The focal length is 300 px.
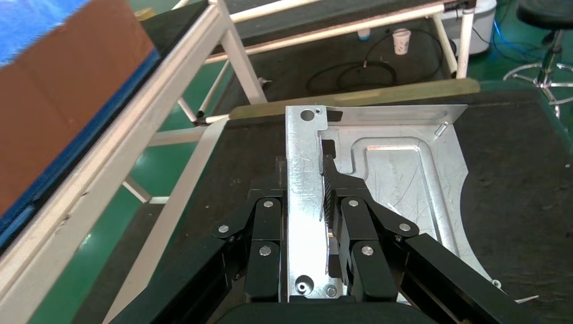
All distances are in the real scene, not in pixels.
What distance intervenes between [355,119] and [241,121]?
0.422m

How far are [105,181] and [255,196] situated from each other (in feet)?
0.825

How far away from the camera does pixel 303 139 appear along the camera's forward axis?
0.534ft

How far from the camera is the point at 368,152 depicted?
0.201m

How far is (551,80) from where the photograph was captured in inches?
47.10

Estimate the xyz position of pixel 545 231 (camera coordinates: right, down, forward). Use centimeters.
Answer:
(26.9, 6.9, 30.4)

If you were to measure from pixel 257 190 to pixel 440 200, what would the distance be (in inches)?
4.78

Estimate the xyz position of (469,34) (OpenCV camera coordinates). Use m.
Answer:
(0.527, -0.379, 0.842)

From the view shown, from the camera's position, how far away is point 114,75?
31.0 cm

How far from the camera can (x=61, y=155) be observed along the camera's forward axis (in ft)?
0.862

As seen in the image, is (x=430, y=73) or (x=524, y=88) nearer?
(x=524, y=88)

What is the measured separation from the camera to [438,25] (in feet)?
3.986

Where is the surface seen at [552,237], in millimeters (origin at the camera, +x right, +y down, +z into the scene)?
(271, 73, 298)

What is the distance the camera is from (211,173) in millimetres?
533

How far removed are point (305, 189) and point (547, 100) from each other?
462 mm

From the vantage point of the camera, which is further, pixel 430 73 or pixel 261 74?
pixel 261 74

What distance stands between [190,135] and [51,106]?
56.3 cm

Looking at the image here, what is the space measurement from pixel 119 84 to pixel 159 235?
28.4cm

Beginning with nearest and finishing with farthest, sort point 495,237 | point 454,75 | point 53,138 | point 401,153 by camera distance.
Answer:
point 401,153 → point 53,138 → point 495,237 → point 454,75

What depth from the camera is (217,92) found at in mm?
1592

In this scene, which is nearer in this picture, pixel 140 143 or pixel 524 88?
pixel 140 143

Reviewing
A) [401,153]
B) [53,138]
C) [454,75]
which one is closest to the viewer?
[401,153]

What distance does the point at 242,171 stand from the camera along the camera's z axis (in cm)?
50.9
